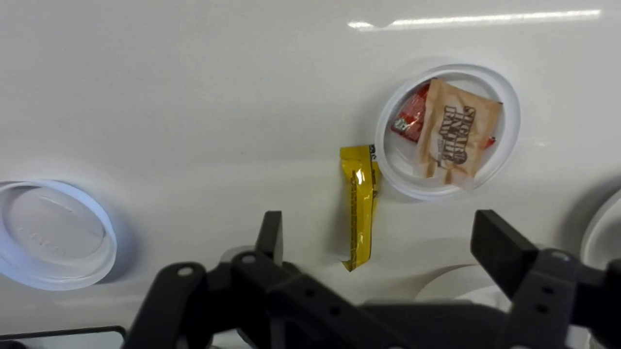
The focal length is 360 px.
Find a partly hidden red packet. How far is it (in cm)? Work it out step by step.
Location: (412, 114)
Edges: (403, 136), (429, 83)
Apparent size = √((429 - 403)² + (136 - 83)²) = 59 px
Real size ≈ 3.6 cm
Depth = focal length · real size / apparent size = 360 · 3.6 / 59 = 22.0 cm
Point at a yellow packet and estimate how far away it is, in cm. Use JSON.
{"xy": [359, 208], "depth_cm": 25.6}
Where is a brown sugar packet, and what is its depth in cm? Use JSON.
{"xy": [458, 131], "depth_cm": 21.4}
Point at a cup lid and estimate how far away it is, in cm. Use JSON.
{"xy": [400, 157], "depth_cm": 25.0}
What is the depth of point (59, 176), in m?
0.248
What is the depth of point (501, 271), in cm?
13.6
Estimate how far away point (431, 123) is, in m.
0.215
